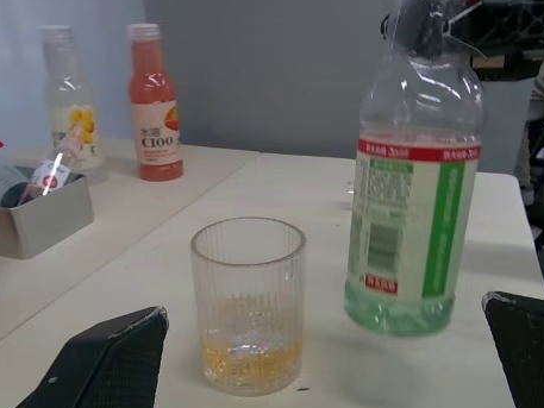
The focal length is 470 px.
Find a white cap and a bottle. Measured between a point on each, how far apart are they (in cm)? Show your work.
White cap: pixel (54, 33), depth ≈ 56.2 cm
Bottle: pixel (421, 111), depth ≈ 21.7 cm
Offset in the image plane ≈ 40.4 cm
Depth offset = 56.2 − 21.7 = 34.5 cm
Straight-line distance = √(offset in the image plane² + depth offset²) = √(40.4² + 34.5²) = 53.1 cm
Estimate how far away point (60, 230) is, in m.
0.479
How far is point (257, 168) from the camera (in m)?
0.701
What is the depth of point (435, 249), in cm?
23.8
